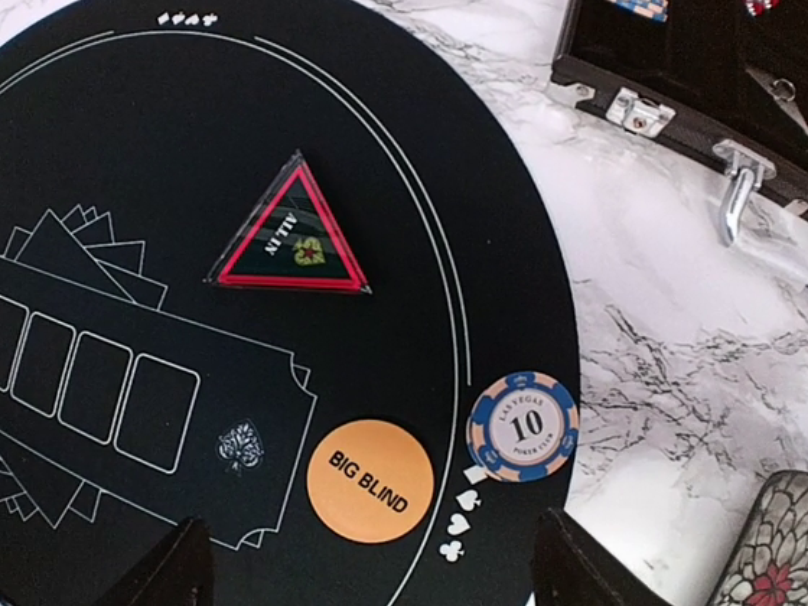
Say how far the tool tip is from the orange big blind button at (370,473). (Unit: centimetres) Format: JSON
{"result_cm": 9.1}
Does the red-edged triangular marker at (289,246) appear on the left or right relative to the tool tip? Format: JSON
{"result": "left"}
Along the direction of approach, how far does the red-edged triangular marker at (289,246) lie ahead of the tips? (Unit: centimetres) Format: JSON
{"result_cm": 12.9}
